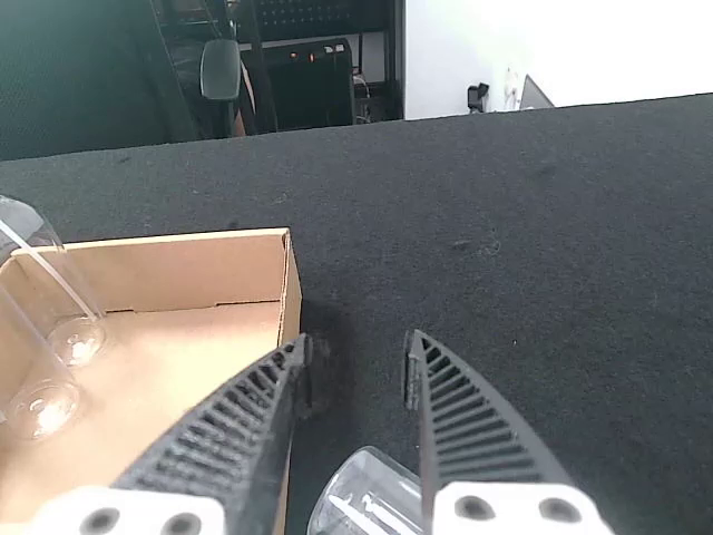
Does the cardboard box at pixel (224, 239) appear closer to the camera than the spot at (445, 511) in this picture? no
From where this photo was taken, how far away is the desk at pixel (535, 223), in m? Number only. 0.326
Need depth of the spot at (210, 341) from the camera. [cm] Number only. 27.8
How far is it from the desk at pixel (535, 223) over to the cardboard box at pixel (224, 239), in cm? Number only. 19.6
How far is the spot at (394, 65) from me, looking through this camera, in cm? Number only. 179.9
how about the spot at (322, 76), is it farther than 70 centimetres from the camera yes
